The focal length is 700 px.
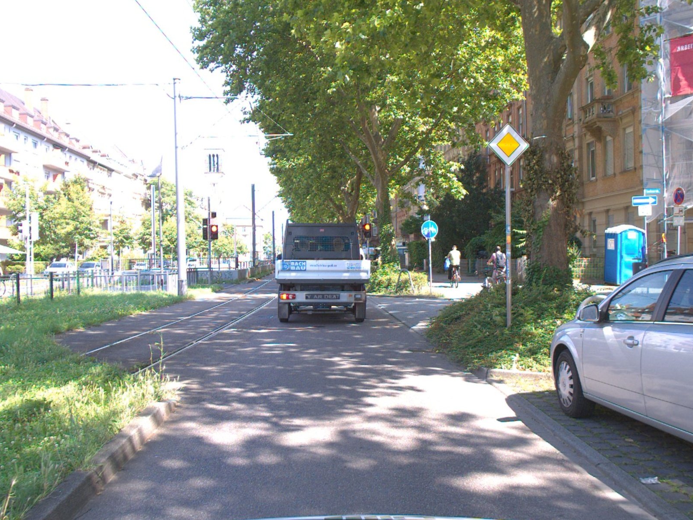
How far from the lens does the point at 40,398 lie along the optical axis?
23.4 feet

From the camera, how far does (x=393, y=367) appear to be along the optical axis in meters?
9.66

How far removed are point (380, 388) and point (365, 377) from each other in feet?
2.42

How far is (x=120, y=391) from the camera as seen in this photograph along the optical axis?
7007 mm

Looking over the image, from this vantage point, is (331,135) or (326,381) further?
(331,135)

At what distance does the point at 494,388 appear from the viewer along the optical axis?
314 inches

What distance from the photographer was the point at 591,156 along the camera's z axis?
3921cm

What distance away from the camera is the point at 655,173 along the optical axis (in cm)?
2724

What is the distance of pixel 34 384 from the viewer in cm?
784

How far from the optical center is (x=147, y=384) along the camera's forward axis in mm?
7419

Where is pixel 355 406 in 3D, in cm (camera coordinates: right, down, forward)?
(9, 142, 714)

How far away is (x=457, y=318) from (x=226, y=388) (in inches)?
194

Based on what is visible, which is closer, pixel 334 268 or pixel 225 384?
pixel 225 384

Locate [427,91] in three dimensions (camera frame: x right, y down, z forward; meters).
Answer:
(1.69, -3.34, 14.52)

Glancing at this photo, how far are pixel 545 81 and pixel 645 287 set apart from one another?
6.57 meters

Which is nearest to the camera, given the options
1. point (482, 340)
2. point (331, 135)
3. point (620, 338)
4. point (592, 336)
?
point (620, 338)

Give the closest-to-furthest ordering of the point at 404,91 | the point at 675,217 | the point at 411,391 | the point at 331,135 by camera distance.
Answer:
the point at 411,391, the point at 404,91, the point at 675,217, the point at 331,135

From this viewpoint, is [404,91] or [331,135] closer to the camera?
[404,91]

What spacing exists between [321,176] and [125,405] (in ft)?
109

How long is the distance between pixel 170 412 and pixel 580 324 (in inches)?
158

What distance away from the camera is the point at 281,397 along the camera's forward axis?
7.58 m

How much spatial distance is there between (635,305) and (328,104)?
1053 inches

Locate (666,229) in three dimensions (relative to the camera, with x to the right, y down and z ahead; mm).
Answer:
(12282, -1141, 26911)
